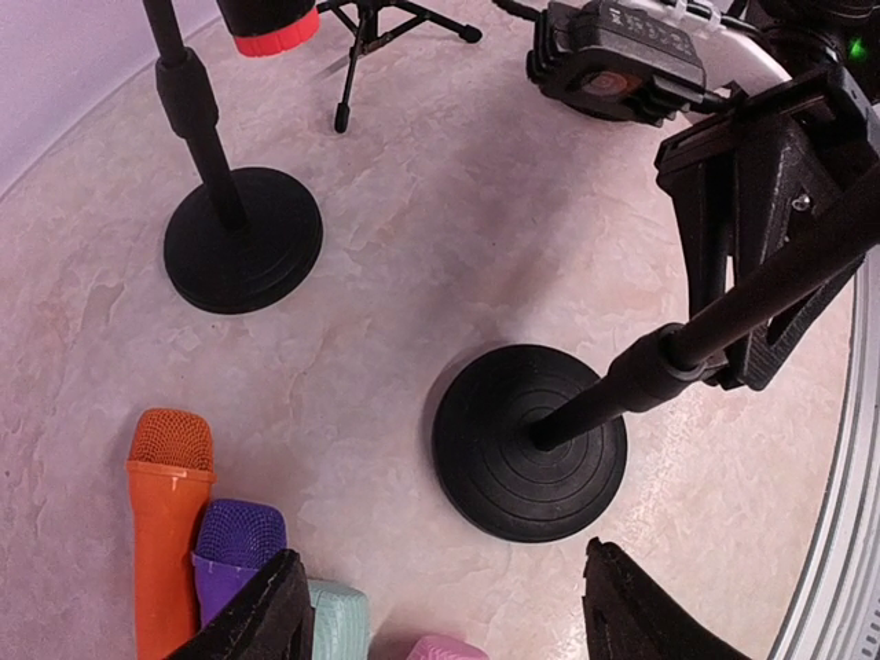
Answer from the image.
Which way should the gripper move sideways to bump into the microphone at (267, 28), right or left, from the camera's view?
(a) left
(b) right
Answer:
(a) left
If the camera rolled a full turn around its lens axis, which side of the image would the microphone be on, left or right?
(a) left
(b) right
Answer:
(a) left
